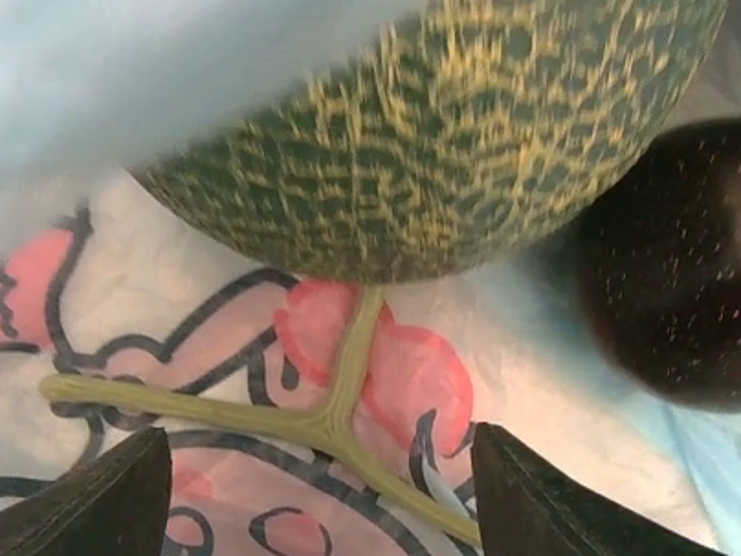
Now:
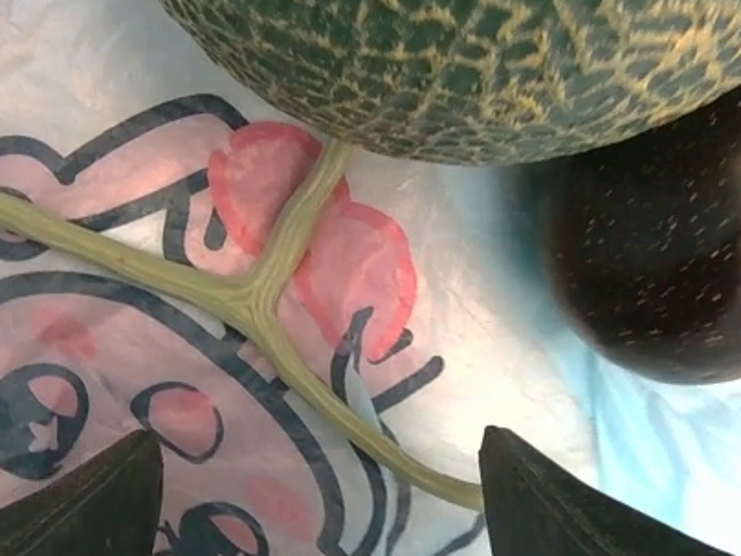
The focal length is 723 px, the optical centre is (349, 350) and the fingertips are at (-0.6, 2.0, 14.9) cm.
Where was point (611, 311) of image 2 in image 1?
[650, 354]
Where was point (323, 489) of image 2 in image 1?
out of view
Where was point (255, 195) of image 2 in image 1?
[316, 337]
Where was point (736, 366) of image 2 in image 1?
out of view
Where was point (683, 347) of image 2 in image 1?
[726, 369]
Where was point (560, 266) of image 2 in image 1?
[597, 330]
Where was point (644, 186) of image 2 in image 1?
[640, 236]
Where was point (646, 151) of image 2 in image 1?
[631, 208]
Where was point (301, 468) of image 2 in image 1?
out of view
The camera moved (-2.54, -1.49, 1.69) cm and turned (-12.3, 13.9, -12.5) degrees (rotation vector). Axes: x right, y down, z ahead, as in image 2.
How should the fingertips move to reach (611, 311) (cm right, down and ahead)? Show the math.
Match in image 1: (650, 354)
Lens distortion: small
Corrected for the turn = (650, 354) rotated by (12.3, -13.9, 12.5) degrees = (472, 246)
Disparity in x = 472 - 611 = -139 px
Pixels from centre = 472 - 349 = 123 px
Depth = (focal length * move right - pixels from centre * move ahead) / disparity = (723 * (-2.54) - 123 * 1.69) / (-139) = (-1836.42 - 207.87) / (-139) = -2044.29 / (-139) = 14.7 cm
Right of the camera = (x - centre x) * depth / focal length = (611 - 349) * 14.7 / 723 = 5.3 cm
Down from the camera = (y - centre y) * depth / focal length = (311 - 350) * 14.7 / 723 = -0.8 cm
Offset = (right, down, depth) - fingertips = (5.3, -0.8, 14.7) - (-0.6, 2.0, 14.9) = (5.9, -2.8, -0.2) cm
Would closing now pinch that exact spot? no
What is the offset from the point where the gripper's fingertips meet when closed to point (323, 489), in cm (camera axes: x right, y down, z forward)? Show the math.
Match in image 1: out of view, so can't triangulate
Depth by eye ≈ 15.6 cm
Right of the camera = (x - centre x) * depth / focal length = (323 - 349) * 15.6 / 723 = -0.6 cm
Down from the camera = (y - centre y) * depth / focal length = (489 - 350) * 15.6 / 723 = 3.0 cm
Offset = (right, down, depth) - fingertips = (-0.6, 3.0, 15.6) - (-0.6, 2.0, 14.9) = (0.0, 1.0, 0.7) cm
Would closing now pinch that exact spot? maybe
